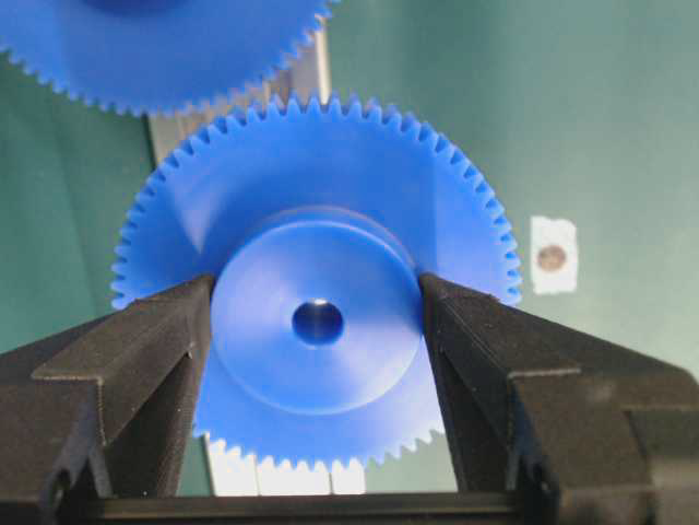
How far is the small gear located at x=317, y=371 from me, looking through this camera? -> 164 millimetres.
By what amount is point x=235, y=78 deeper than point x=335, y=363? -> 45 millimetres.
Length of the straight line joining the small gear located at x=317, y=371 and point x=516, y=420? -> 76 millimetres.
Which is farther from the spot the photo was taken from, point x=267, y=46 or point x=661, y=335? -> Point x=661, y=335.
